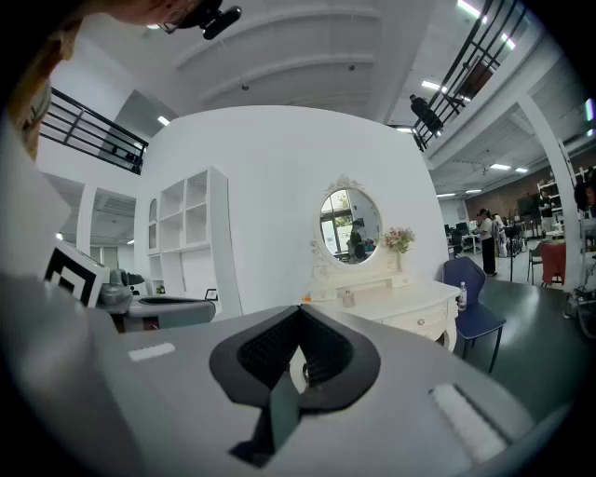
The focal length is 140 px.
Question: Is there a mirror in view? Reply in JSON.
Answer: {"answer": "yes"}

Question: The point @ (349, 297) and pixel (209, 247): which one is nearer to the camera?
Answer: The point @ (349, 297)

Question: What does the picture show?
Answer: A wide-angle view over a grey gripper shows a white dressing table with an oval mirror against a white wall, with shelves to the left and a blue chair and people to the right.

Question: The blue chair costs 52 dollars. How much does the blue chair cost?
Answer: The blue chair costs 52 dollars.

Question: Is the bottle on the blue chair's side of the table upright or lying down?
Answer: The bottle is upright.

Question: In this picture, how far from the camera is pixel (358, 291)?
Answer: 896 mm

